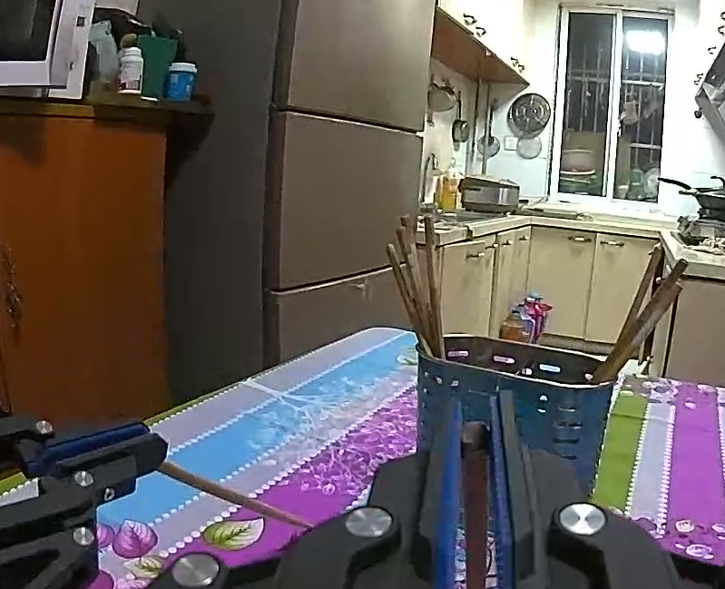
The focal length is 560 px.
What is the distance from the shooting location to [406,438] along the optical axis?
22.84 inches

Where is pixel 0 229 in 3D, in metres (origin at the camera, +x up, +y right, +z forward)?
(0.101, -0.626, 0.797)

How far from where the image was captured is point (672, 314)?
1610 millimetres

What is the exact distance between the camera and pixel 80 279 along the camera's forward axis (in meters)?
0.967

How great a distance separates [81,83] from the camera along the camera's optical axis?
2.991 ft

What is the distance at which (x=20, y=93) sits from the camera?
30.81 inches

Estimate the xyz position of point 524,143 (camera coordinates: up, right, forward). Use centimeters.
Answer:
(101.6, 106.1, 352.8)

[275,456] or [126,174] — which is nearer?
[275,456]

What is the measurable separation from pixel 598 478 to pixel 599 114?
3.483 m

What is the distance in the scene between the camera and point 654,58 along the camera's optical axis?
10.230 ft

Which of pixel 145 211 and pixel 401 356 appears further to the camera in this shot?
pixel 145 211

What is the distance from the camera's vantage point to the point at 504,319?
2.860 metres

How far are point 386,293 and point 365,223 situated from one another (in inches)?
8.35

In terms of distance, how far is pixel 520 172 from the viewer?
3.568m

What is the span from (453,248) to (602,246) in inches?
55.80

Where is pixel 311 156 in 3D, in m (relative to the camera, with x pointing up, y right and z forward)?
(0.277, -0.109, 1.111)

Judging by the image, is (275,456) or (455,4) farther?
(455,4)

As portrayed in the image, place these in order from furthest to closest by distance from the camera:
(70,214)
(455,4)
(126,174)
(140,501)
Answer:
(455,4)
(126,174)
(70,214)
(140,501)

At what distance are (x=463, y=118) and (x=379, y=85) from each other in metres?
2.334

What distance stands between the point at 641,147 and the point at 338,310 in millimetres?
2937

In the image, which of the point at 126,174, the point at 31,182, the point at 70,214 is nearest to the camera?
the point at 31,182

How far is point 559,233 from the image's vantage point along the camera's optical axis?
3133 mm

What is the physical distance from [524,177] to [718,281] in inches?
86.41
